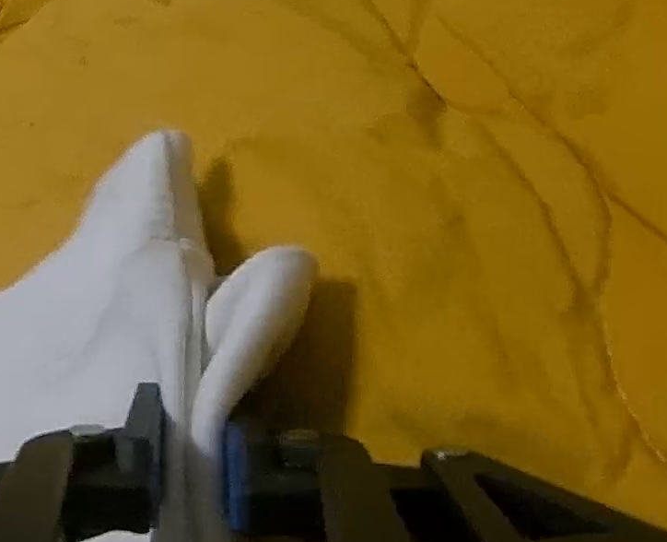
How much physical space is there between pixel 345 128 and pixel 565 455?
0.112 meters

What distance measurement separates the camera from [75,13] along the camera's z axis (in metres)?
0.432

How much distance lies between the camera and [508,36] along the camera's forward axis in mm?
173

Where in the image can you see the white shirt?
[91,319]

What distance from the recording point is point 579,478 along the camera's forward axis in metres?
0.109

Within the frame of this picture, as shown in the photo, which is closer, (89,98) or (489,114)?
(489,114)

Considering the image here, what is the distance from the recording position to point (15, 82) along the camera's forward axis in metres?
0.429

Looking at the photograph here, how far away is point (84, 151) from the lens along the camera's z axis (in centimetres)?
28.5

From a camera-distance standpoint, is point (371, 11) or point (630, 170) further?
point (371, 11)

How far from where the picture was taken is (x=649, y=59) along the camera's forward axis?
0.466ft

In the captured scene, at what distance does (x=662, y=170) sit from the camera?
12.8 centimetres

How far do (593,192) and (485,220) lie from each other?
25mm

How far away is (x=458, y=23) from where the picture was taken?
0.614ft

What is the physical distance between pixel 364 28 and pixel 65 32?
0.944ft

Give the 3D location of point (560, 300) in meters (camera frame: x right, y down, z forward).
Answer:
(0.044, 0.006, 0.128)

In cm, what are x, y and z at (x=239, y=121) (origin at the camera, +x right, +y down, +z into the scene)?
(-3.1, -5.0, 22.3)

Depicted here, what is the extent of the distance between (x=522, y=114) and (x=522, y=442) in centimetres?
7.8
